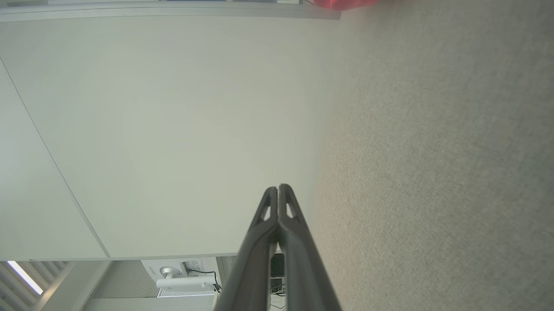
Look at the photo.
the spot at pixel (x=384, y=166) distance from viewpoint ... 21.0 cm
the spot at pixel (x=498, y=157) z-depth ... 10.7 cm
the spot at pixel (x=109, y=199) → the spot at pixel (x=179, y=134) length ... 40.5 cm
